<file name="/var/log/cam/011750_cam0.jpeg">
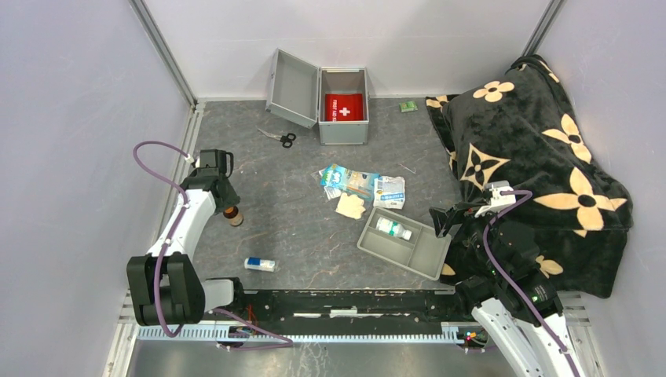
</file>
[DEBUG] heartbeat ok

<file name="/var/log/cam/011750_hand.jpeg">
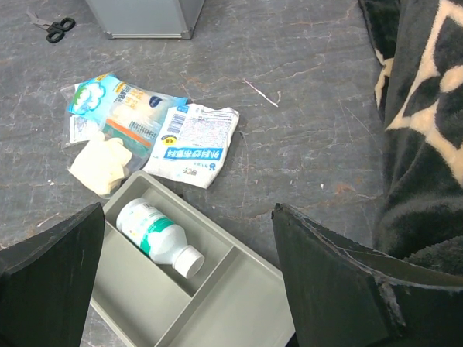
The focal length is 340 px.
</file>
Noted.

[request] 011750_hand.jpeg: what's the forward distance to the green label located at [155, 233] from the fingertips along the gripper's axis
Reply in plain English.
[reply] The fingertips would draw even with the green label located at [155, 233] after a forward move of 0.087 metres.
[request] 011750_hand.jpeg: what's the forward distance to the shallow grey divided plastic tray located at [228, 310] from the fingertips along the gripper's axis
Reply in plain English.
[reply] Along the tool axis, the shallow grey divided plastic tray located at [228, 310] sits beyond the tool tip by 0.022 metres.
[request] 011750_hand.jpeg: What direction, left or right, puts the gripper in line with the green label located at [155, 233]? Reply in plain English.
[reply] Relative to the end effector, the green label located at [155, 233] falls on the left.
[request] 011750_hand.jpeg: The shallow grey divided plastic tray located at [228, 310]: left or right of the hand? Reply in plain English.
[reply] With the gripper as reference, the shallow grey divided plastic tray located at [228, 310] sits to the right.
